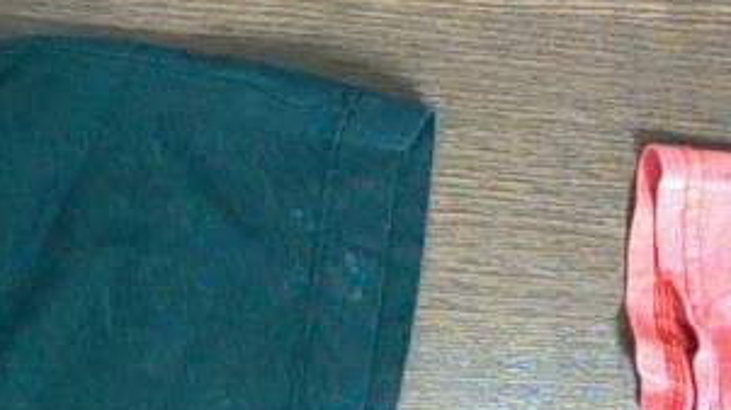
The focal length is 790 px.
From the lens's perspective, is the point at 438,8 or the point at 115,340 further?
the point at 438,8

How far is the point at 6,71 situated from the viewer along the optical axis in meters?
0.246

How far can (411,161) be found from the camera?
26.0 cm

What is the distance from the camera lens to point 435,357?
259mm

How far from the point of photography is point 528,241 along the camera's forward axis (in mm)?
265

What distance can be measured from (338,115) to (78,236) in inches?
3.59

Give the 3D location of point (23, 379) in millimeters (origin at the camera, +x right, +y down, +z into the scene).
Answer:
(-107, 54, 242)

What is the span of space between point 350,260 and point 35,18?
131mm

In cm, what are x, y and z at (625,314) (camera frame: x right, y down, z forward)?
(8.6, 3.6, 26.7)

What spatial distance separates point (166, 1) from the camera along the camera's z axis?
0.258 meters

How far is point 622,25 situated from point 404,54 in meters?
0.077

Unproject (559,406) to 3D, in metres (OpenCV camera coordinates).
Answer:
(0.063, 0.066, 0.262)

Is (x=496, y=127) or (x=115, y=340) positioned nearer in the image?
(x=115, y=340)

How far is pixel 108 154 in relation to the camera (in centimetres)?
24.8

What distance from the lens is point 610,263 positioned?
267 mm

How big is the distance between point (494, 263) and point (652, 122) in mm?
74

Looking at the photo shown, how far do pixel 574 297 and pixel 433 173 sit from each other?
0.204 ft

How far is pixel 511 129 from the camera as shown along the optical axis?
26.7 cm

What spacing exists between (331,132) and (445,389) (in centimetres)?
9.1

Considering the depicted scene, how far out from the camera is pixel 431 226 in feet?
0.859
